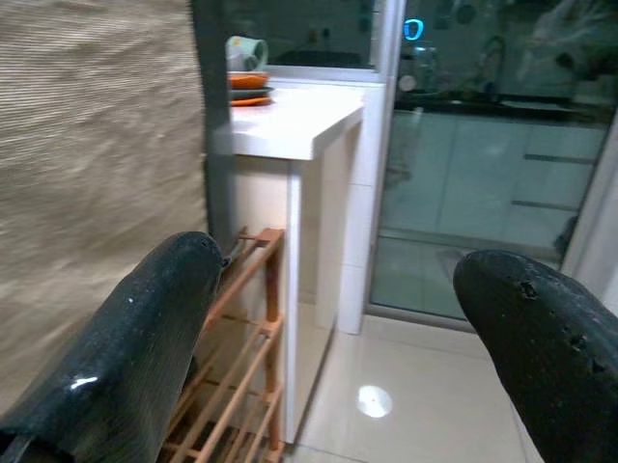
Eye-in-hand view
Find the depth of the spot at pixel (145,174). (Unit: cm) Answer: 31.8 cm
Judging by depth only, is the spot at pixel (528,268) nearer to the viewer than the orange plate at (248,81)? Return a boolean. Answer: true
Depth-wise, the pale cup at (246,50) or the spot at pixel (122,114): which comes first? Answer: the spot at pixel (122,114)
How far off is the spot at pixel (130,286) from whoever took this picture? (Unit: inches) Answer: 2.7 in
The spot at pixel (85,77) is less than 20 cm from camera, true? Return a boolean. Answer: false
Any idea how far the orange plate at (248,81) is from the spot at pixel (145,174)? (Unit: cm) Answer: 61.8 cm
